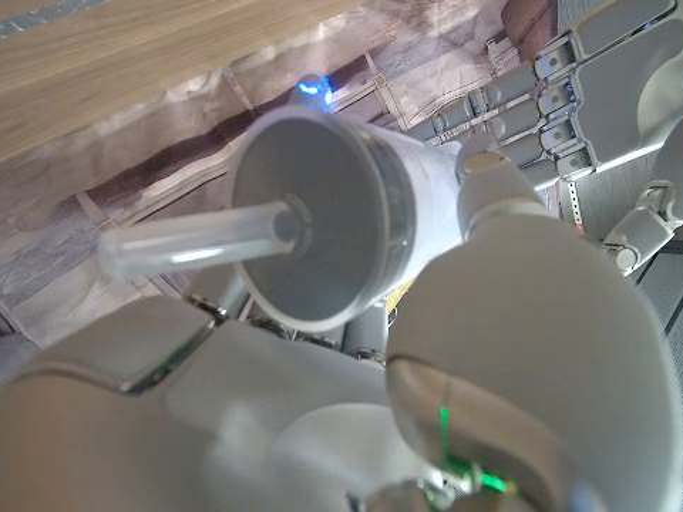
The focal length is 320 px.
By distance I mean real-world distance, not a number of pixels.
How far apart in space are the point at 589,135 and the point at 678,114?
0.044m

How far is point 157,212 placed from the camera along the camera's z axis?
0.497m

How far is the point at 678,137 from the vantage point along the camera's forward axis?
0.610 ft

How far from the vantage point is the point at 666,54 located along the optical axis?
0.188m

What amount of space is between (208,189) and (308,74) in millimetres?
274

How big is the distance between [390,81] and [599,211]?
1.927 m

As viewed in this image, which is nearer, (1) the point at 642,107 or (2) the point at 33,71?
(1) the point at 642,107

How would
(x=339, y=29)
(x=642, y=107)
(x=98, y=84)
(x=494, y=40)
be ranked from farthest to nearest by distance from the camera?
(x=494, y=40) > (x=339, y=29) > (x=98, y=84) > (x=642, y=107)

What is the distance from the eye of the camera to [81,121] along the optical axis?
457 mm

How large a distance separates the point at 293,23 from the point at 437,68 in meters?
0.397

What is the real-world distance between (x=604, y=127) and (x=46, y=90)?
1.682 ft

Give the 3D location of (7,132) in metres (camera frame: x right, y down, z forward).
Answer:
(-0.392, -0.133, 0.381)

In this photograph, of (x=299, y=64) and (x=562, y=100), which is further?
(x=299, y=64)

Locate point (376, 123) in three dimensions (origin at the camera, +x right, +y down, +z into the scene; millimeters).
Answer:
(79, -277, 722)

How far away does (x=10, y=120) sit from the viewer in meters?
0.360

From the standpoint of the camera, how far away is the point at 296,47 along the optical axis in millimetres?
621

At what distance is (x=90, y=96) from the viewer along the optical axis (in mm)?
409

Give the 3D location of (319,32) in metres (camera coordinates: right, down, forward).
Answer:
(-0.044, -0.415, 0.649)

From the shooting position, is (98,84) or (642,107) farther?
(98,84)

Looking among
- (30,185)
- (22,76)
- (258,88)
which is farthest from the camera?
(258,88)

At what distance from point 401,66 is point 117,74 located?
1.937 ft

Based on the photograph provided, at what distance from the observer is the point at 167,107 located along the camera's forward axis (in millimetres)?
528

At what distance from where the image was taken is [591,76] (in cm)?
20.3
